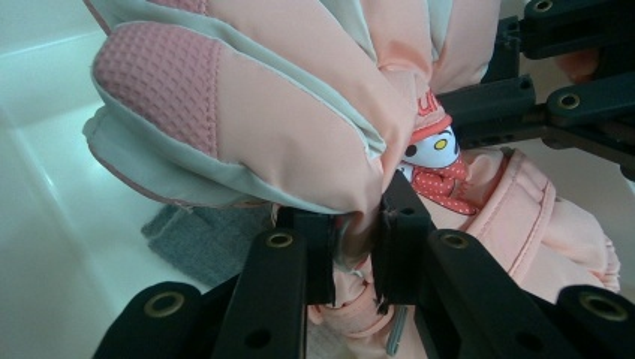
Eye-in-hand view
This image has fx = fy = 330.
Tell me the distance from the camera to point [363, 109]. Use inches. 3.1 inches
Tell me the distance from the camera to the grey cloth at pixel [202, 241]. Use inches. 7.6 inches
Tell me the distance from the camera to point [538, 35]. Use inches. 4.4 inches
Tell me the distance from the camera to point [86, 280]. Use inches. 6.7 inches
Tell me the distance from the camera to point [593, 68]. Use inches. 4.4 inches
